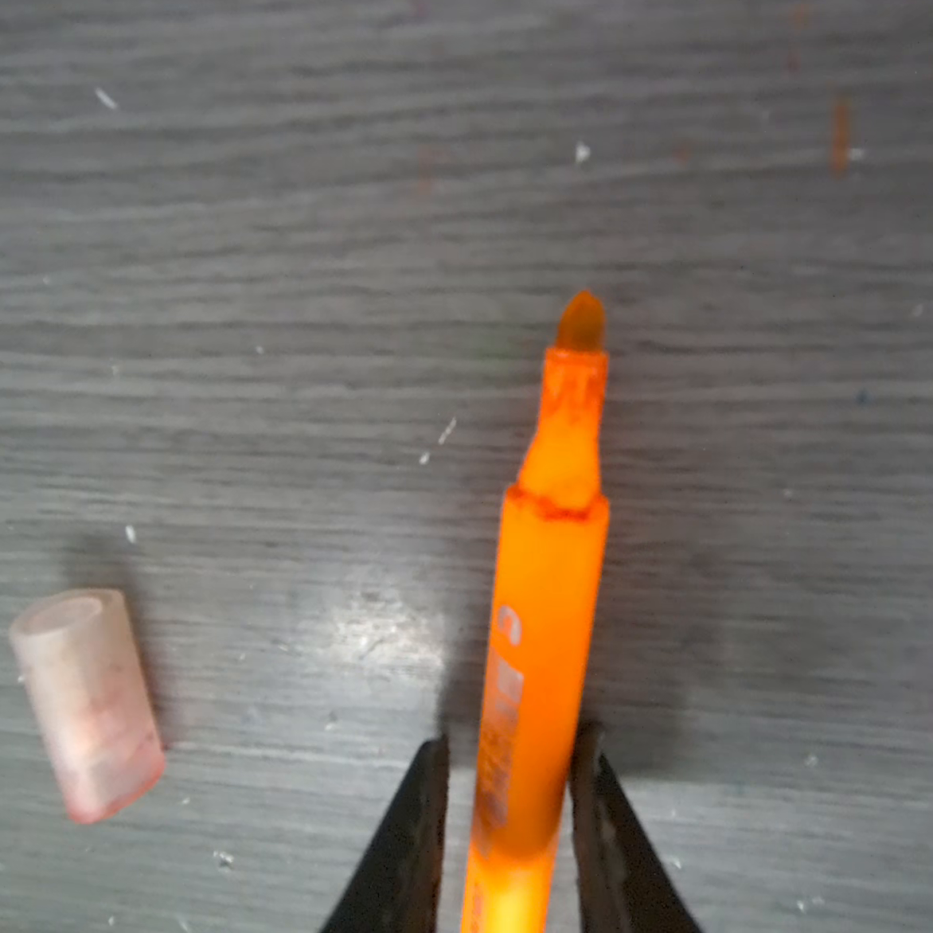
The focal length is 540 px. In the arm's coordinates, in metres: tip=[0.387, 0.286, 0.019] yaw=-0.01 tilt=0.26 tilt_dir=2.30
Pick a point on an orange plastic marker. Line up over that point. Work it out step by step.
Orange plastic marker: pixel (554, 524)
Where the gripper would land: (510, 767)
Offset right in the picture ≈ 0.008 m
Offset up in the picture ≈ 0.047 m
Picture right, in the arm's axes = (cos(yaw), sin(yaw)) = (cos(-0.01), sin(-0.01)) = (1.000, -0.010)
Picture up, in the arm's axes = (-sin(yaw), cos(yaw)) = (0.010, 1.000)
Move = offset right × picture right + offset up × picture up = 0.008 × (1.000, -0.010) + 0.047 × (0.010, 1.000) = (0.008, 0.047) m
New position = tip + move = (0.387, 0.286) + (0.008, 0.047) = (0.395, 0.333) m
Distance to move = √(0.008² + 0.047²) = 0.048 m
Lined up to begin with (within 0.02 m)? 0.048 ≥ 0.02, so no
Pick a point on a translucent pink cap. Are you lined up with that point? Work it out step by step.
Translucent pink cap: pixel (71, 637)
Where the gripper would land: (510, 767)
Offset right in the picture ≈ -0.070 m
Offset up in the picture ≈ 0.024 m
Picture right, in the arm's axes = (cos(yaw), sin(yaw)) = (cos(-0.01), sin(-0.01)) = (1.000, -0.010)
Picture up, in the arm's axes = (-sin(yaw), cos(yaw)) = (0.010, 1.000)
Move = offset right × picture right + offset up × picture up = -0.070 × (1.000, -0.010) + 0.024 × (0.010, 1.000) = (-0.070, 0.025) m
New position = tip + move = (0.387, 0.286) + (-0.070, 0.025) = (0.317, 0.311) m
Distance to move = √((-0.070)² + 0.025²) = 0.074 m
Lined up (within 0.02 m)? 0.074 ≥ 0.02, so no
